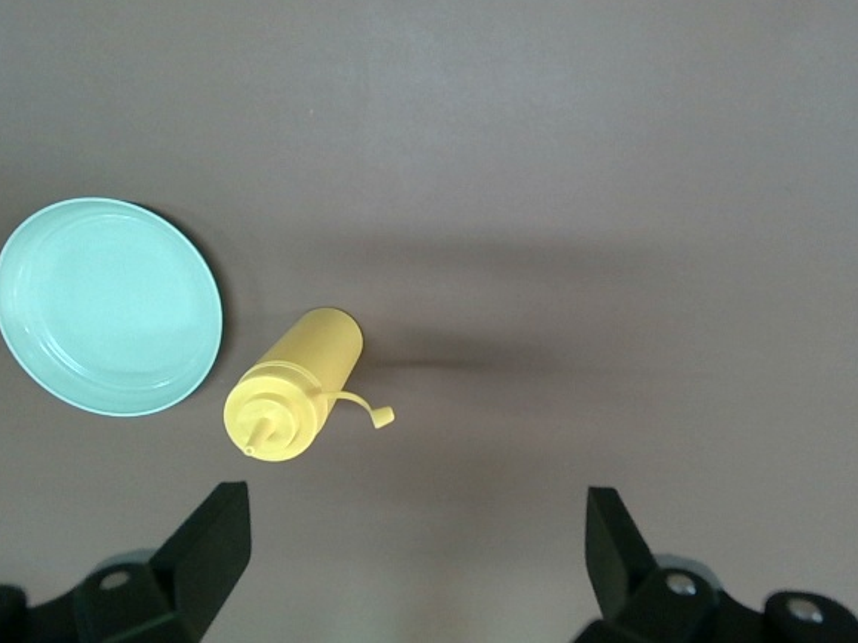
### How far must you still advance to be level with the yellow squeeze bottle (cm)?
19 centimetres

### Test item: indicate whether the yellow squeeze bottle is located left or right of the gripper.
Left

